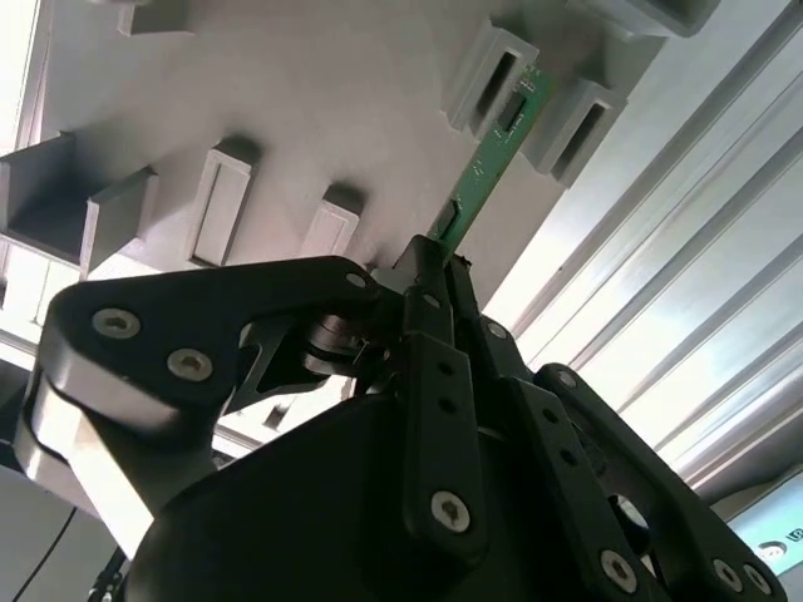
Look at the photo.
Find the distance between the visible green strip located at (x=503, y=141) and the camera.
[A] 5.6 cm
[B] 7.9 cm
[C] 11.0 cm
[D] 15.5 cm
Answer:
[D] 15.5 cm
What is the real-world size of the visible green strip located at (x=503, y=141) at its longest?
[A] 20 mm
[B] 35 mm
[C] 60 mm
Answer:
[C] 60 mm
